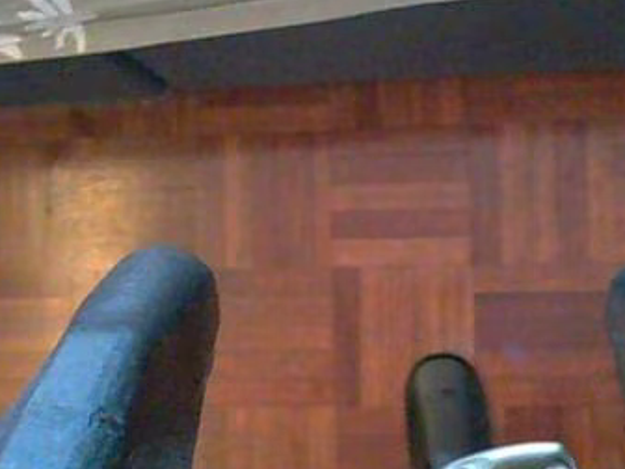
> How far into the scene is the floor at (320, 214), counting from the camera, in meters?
About 0.689 meters from the camera.
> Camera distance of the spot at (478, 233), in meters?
That's 0.664 meters.
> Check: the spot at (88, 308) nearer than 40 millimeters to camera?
no
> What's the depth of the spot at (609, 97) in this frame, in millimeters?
648 millimeters.
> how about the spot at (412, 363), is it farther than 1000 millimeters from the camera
no
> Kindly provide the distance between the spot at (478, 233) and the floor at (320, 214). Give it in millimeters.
Around 145 millimeters, point to point.
